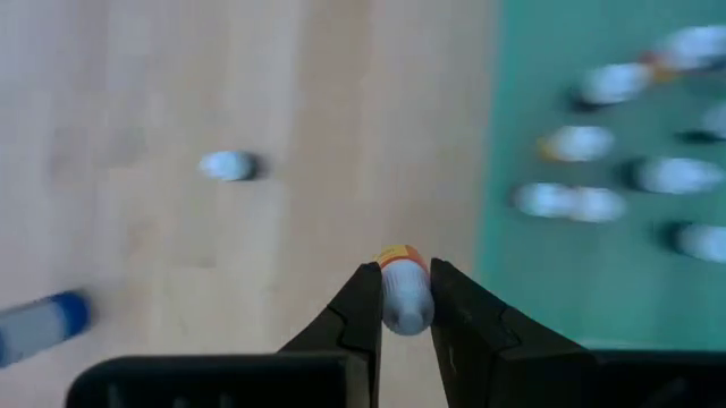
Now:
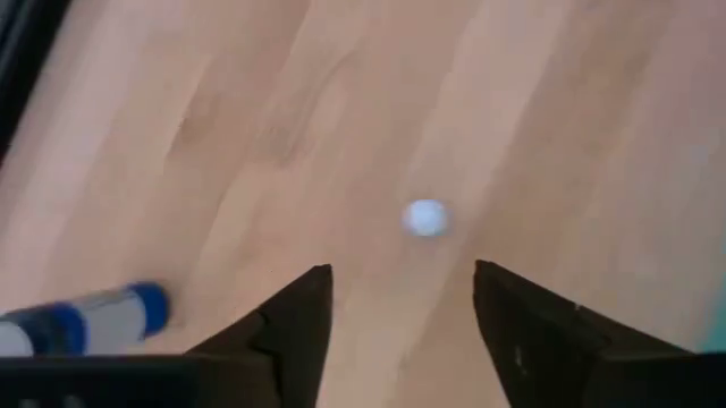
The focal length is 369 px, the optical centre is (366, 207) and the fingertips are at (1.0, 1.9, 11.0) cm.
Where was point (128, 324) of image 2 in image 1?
[45, 327]
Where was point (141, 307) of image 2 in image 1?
[58, 311]
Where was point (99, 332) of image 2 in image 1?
[18, 336]
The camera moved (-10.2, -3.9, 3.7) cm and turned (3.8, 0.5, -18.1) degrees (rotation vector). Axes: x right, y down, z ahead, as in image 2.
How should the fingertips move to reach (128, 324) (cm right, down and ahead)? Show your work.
In image 1: (45, 327)
Lens distortion: small
Corrected for the turn = (45, 327) rotated by (-3.8, -0.5, 18.1) degrees = (9, 245)
Disparity in x = 9 − 128 = -119 px
Pixels from centre = 9 − 366 = -357 px
Depth = (focal length × move right − pixels from centre × move ahead) ÷ disparity = (369 × (-10.2) − (-357) × 3.7) ÷ (-119) = (-3763.8 − (-1320.9)) ÷ (-119) = -2442.9 ÷ (-119) = 20.5 cm
Right of the camera ≈ -13.4 cm
Down from the camera ≈ 6.6 cm
Offset = (right, down, depth) − fingertips = (-13.4, 6.6, 20.5) − (1.0, 1.9, 11.0) = (-14.4, 4.7, 9.5) cm
If I closed now, would that point be between the fingertips? no
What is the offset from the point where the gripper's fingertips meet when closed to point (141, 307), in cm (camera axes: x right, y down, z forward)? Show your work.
In image 1: (58, 311)
Lens distortion: small
Corrected for the turn = (58, 311) rotated by (-3.8, -0.5, 18.1) degrees = (27, 234)
Disparity in x = 27 − 141 = -114 px
Pixels from centre = 27 − 366 = -339 px
Depth = (focal length × move right − pixels from centre × move ahead) ÷ disparity = (369 × (-10.2) − (-339) × 3.7) ÷ (-114) = (-3763.8 − (-1254.3)) ÷ (-114) = -2509.5 ÷ (-114) = 22.0 cm
Right of the camera ≈ -13.6 cm
Down from the camera ≈ 6.1 cm
Offset = (right, down, depth) − fingertips = (-13.6, 6.1, 22.0) − (1.0, 1.9, 11.0) = (-14.6, 4.2, 11.0) cm
If I closed now, would that point be between the fingertips? no
